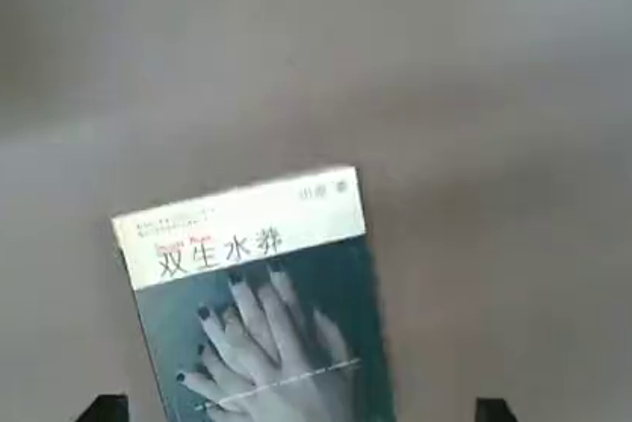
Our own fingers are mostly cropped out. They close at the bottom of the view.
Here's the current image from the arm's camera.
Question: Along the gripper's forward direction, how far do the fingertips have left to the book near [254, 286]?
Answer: Around 25.3 cm forward.

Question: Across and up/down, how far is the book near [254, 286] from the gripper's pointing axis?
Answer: Go 5.4 cm left and 3.1 cm down.

